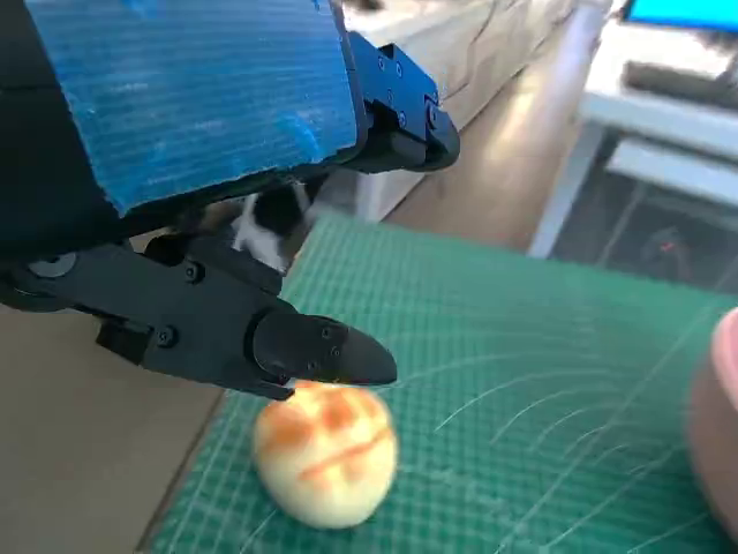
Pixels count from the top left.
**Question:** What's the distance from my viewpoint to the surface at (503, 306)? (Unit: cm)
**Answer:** 39.6 centimetres

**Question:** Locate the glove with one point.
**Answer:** I don't see a glove.

